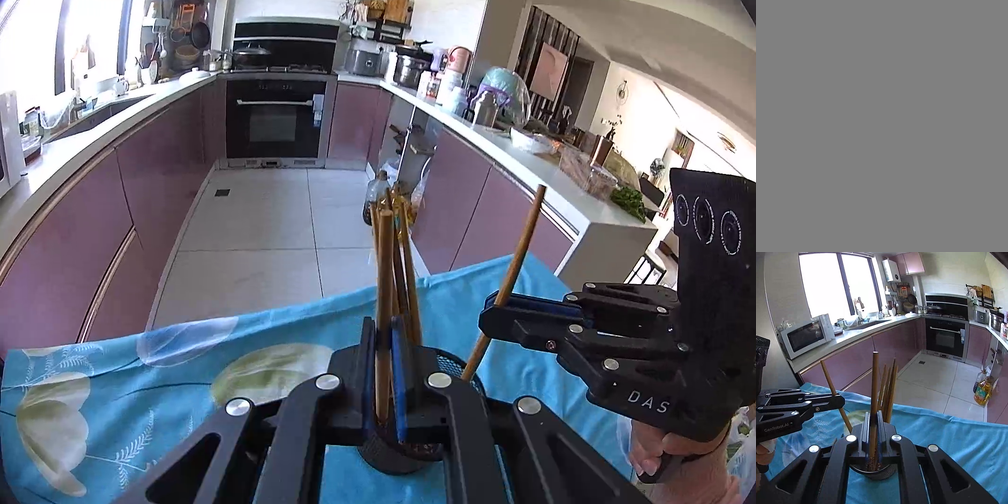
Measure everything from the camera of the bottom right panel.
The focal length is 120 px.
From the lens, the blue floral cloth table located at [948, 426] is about 25 cm away.
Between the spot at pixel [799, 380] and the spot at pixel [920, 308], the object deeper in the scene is the spot at pixel [920, 308].
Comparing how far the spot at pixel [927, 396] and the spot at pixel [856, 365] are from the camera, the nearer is the spot at pixel [856, 365].
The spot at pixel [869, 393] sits 125 cm from the camera.
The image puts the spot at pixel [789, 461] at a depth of 20 cm.
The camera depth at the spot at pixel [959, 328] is 159 cm.
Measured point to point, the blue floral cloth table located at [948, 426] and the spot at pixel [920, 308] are 255 cm apart.
